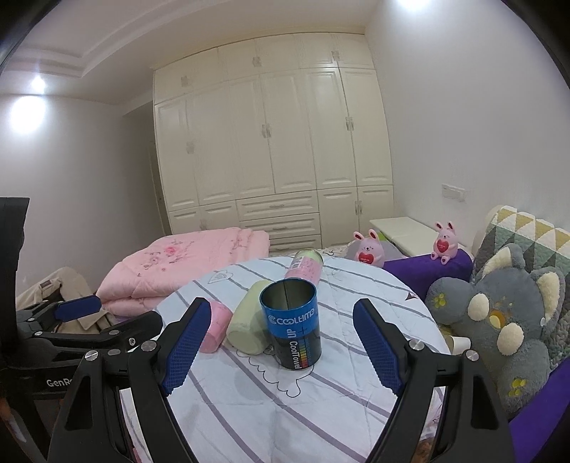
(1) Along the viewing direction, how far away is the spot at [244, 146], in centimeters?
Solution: Somewhere near 195.2 centimeters.
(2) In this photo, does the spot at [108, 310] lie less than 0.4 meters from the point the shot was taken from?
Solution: No
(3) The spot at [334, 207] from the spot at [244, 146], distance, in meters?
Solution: About 1.057 meters.
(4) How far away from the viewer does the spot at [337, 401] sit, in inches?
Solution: I'd estimate 7.8 inches.
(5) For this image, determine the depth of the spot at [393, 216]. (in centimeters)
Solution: Maybe 208.0 centimeters.
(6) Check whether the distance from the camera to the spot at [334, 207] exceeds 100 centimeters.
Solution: Yes
